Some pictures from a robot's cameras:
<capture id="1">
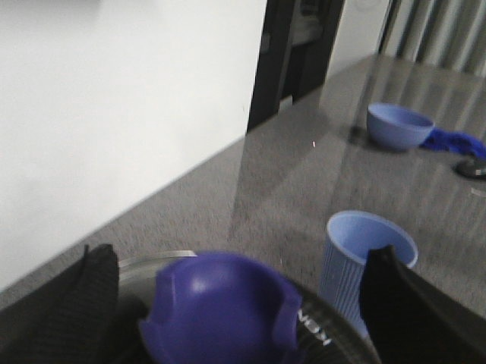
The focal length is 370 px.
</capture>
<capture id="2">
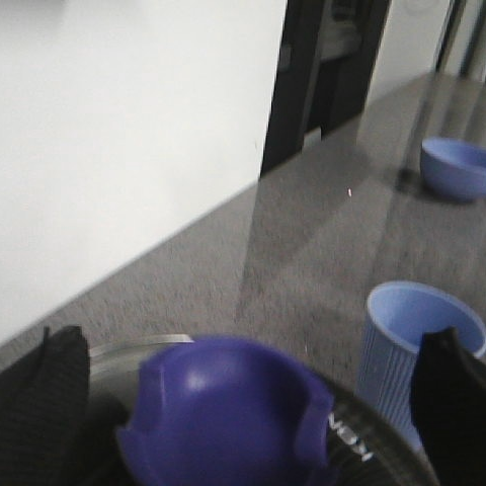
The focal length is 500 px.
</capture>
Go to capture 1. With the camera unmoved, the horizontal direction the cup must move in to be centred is left.
